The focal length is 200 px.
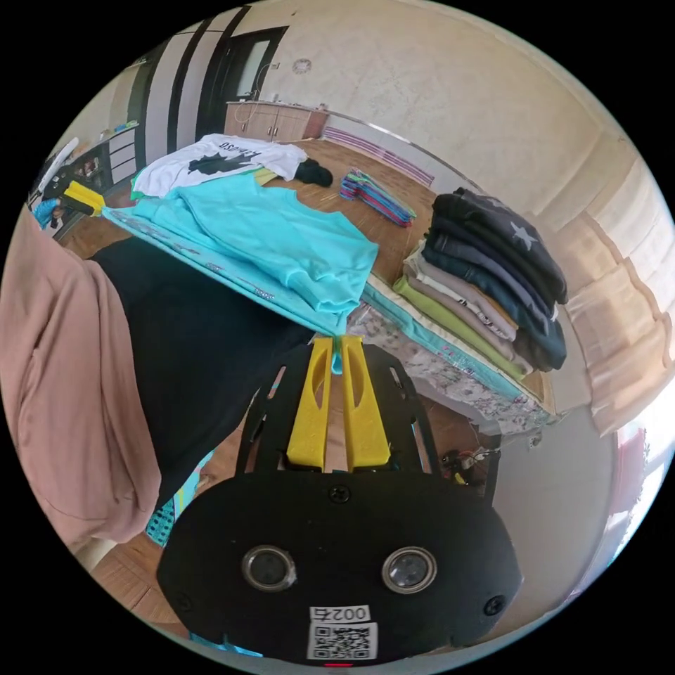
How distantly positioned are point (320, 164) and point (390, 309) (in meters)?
1.215

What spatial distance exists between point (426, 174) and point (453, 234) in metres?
2.274

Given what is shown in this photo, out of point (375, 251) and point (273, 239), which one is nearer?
point (273, 239)

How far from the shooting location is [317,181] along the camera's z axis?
0.762 metres

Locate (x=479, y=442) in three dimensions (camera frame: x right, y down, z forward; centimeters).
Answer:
(110.6, 80.8, 119.3)

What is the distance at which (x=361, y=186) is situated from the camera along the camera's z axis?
30.17 inches

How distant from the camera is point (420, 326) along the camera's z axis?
609mm

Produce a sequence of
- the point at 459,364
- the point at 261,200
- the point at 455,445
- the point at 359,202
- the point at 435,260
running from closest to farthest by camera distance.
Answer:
the point at 435,260 < the point at 261,200 < the point at 459,364 < the point at 359,202 < the point at 455,445

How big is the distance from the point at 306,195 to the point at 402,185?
130.8 centimetres

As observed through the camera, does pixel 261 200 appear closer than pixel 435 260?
No

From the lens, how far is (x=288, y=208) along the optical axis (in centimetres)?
56.6

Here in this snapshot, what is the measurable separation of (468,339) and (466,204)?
1.469 feet

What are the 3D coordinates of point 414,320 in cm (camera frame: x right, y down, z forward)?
(24.0, -6.4, 60.0)

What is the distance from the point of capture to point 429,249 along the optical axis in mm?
421

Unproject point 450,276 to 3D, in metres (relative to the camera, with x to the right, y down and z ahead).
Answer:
(0.309, -0.176, 0.479)

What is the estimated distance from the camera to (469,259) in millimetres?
381

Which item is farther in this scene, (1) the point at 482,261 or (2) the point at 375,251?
(2) the point at 375,251

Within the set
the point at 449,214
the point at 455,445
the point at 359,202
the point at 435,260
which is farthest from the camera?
the point at 455,445

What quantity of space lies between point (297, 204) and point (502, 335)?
0.855 meters

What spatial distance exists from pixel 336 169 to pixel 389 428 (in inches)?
60.45

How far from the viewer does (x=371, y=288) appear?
1.851 feet

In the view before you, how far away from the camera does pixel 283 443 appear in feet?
0.204

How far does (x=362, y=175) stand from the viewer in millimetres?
880
